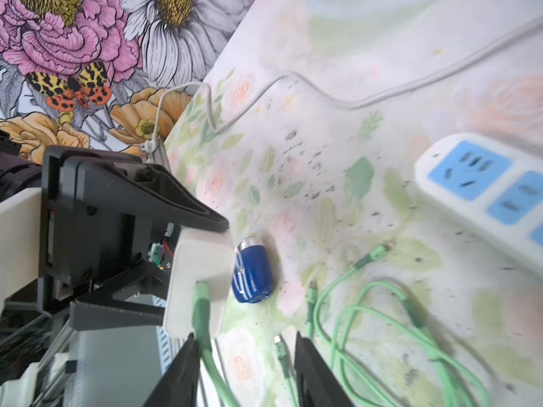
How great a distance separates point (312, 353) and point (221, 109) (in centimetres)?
49.0

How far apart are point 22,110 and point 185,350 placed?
0.714 m

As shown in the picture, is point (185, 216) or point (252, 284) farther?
point (252, 284)

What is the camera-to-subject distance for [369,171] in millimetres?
266

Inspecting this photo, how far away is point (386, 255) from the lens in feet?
0.758

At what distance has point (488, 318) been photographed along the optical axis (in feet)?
0.596

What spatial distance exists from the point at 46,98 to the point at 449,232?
753 mm

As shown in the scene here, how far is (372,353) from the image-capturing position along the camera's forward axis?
0.699ft

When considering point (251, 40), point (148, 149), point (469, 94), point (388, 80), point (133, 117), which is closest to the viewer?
point (469, 94)

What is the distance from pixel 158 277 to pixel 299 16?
0.451 m

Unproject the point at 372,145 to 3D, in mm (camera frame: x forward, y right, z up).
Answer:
(273, 107, 58)

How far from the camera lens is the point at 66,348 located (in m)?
0.631

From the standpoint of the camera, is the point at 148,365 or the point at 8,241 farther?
the point at 148,365

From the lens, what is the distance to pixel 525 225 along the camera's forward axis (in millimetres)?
165

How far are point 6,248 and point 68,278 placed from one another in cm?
3.4

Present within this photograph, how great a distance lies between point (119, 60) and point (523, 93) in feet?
2.191

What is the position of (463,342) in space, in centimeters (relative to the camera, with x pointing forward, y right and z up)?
(18.5, 13.7, -9.3)

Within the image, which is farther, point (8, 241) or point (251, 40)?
point (251, 40)

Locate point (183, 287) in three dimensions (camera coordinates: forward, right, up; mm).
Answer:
(121, -47, -42)

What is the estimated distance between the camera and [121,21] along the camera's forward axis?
0.491m

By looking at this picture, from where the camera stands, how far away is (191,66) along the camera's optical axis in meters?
0.602

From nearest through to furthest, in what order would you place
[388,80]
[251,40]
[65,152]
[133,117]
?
[65,152]
[388,80]
[251,40]
[133,117]

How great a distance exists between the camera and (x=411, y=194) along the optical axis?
0.235 metres
